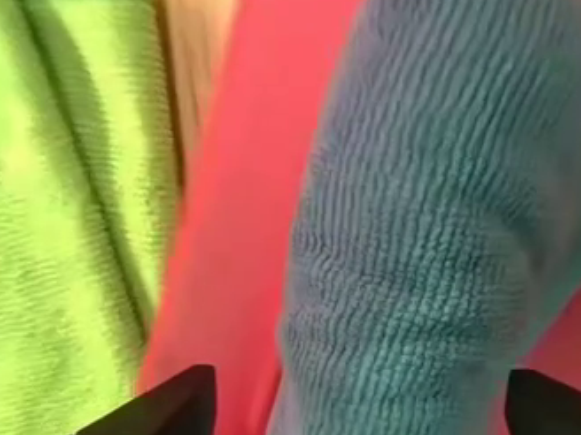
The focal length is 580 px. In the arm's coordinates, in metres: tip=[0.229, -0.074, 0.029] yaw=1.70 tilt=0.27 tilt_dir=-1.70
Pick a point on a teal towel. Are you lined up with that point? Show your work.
Teal towel: pixel (441, 274)
Going straight down, the gripper lands at: (375, 397)
Gap right in the image: about 0.011 m
Gap up in the image: about 0.026 m
Image right, in the arm's axes = (cos(yaw), sin(yaw)) = (cos(1.70), sin(1.70)) = (-0.129, 0.992)
Image up, in the arm's axes = (-sin(yaw), cos(yaw)) = (-0.992, -0.129)
Move = gap right * image right + gap up * image up = 0.011 * (-0.129, 0.992) + 0.026 * (-0.992, -0.129) = (-0.027, 0.008) m
New position = tip + move = (0.229, -0.074) + (-0.027, 0.008) = (0.202, -0.066) m
Length of the move = sqrt((-0.027)^2 + 0.008^2) = 0.028 m
Lined up (within 0.02 m)? 0.028 >= 0.02, so no
